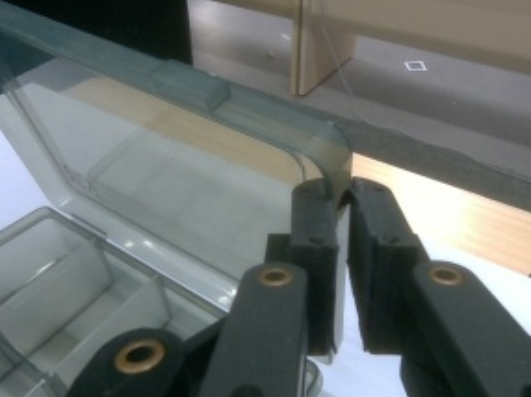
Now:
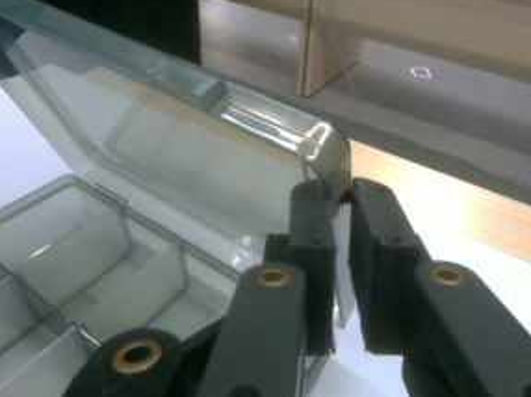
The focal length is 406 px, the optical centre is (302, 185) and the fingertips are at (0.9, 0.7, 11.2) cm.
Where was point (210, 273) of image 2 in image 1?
[192, 307]
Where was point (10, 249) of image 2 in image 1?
out of view
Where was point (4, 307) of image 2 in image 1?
out of view
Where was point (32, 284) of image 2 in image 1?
[3, 330]
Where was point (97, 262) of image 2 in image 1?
[76, 298]
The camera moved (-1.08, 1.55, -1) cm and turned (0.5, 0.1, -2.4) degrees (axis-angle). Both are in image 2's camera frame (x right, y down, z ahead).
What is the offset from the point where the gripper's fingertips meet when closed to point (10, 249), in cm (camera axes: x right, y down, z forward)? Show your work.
Match in image 1: out of view, so can't triangulate
Depth by eye ≈ 22.8 cm
Right of the camera ≈ -16.6 cm
Down from the camera ≈ 3.7 cm
From the fingertips = (right, down, depth) − fingertips = (-16.6, 3.7, 22.8) − (0.9, 0.7, 11.2) = (-17.5, 3.0, 11.6) cm
Would the fingertips close on that exact spot? no
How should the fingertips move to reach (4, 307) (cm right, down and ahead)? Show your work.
Match in image 1: out of view, so can't triangulate
Depth by eye ≈ 19.5 cm
Right of the camera ≈ -14.5 cm
Down from the camera ≈ 5.9 cm
From the fingertips = (right, down, depth) − fingertips = (-14.5, 5.9, 19.5) − (0.9, 0.7, 11.2) = (-15.4, 5.2, 8.3) cm
Would the fingertips close on that exact spot? no
